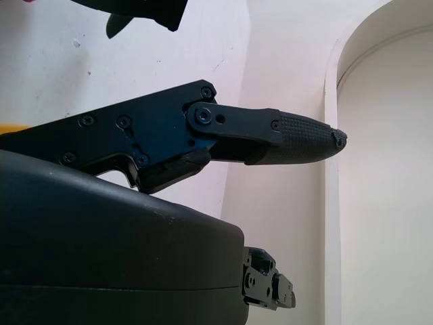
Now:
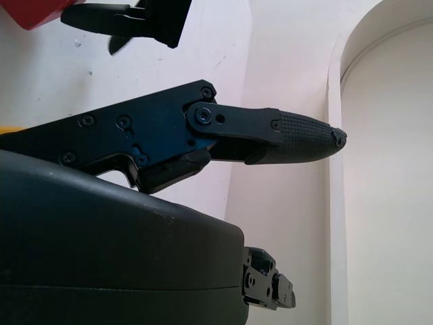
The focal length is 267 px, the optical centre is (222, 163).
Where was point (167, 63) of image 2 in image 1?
[166, 63]
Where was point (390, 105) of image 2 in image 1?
[386, 109]
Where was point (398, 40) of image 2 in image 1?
[394, 46]
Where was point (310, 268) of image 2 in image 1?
[304, 270]
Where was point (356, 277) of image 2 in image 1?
[350, 280]
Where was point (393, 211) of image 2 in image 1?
[387, 214]
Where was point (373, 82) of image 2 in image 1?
[370, 87]
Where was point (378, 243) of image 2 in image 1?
[372, 246]
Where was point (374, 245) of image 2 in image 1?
[368, 248]
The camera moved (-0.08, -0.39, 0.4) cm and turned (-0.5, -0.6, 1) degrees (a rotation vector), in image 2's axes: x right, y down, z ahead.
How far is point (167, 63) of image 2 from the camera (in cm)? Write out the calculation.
In image 1: (166, 63)
Lens distortion: small
Without the rotation = (166, 63) rotated by (0.5, 0.6, -1) degrees = (167, 62)
Disparity in y = 62 − 63 = -1 px, too small to triangulate
Depth ≈ 38.7 cm
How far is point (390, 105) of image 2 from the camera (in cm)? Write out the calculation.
In image 1: (386, 109)
Lens distortion: small
Without the rotation = (386, 109) rotated by (0.5, 0.6, -1) degrees = (389, 103)
Disparity in y = 103 − 105 = -2 px, too small to triangulate
Depth ≈ 80.4 cm
